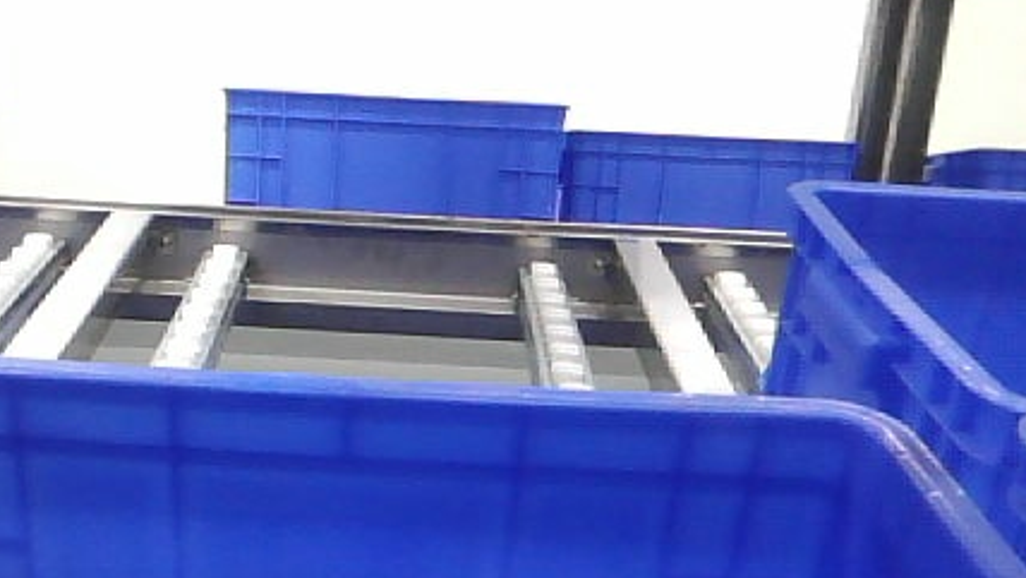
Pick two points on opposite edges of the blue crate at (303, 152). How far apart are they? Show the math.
Actual span ≈ 35.8 cm
Opposite edges: (228, 146), (558, 164)
Apparent span = √((558 − 228)² + (164 − 146)²) = 330 px
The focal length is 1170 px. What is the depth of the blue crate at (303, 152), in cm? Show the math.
Distance from the camera = focal length × actual span / apparent span = 1170 × 35.8 / 330 = 126.9 cm
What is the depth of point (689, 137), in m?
1.46
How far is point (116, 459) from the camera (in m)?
0.46
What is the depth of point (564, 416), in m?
0.44
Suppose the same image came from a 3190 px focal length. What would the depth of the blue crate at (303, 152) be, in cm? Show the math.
Distance from the camera = focal length × actual span / apparent span = 3190 × 35.8 / 330 = 346.1 cm
